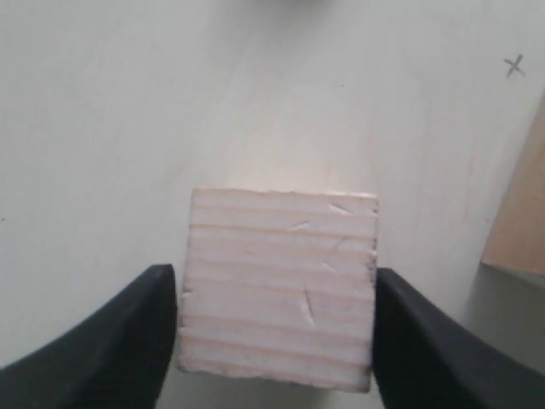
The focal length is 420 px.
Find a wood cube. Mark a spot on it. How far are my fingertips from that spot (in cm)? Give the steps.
Where the fingertips would meet: at (276, 297), depth: about 12.0 cm
Wood cube: at (278, 293), depth: about 10.7 cm
Forward = object depth - fingertip depth = 10.7 - 12.0 = -1.3 cm
Right of the fingertips: about 0.0 cm
Down from the fingertips: about -0.4 cm
Straight-line distance = sqrt(forward^2 + right^2 + down^2) = sqrt((-1.3)^2 + 0.0^2 + (-0.4)^2) = 1.4 cm
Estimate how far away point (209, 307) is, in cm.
10.8
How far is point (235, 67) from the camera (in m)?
0.167
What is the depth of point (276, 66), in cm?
16.6
